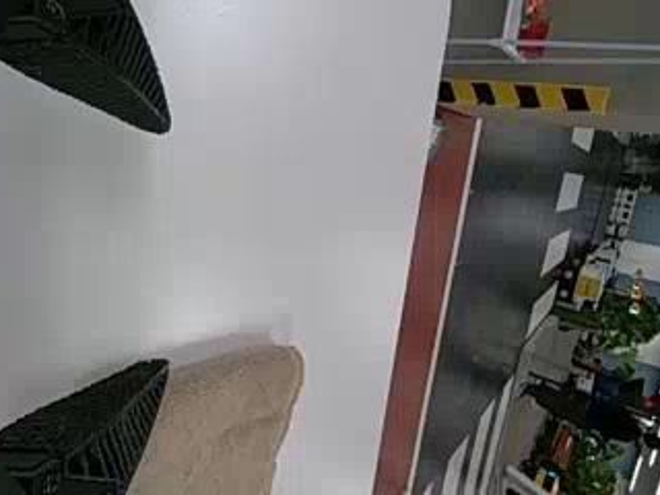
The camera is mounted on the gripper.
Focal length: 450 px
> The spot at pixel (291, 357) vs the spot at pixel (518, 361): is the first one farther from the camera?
No.
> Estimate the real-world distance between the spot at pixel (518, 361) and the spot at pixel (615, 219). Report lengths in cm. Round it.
733 cm.
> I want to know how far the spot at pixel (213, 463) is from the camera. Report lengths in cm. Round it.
30 cm.
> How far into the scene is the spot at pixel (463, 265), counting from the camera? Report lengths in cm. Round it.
330 cm.
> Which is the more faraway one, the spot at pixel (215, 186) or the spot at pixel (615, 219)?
The spot at pixel (615, 219).
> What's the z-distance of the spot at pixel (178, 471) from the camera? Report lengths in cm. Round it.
28 cm.
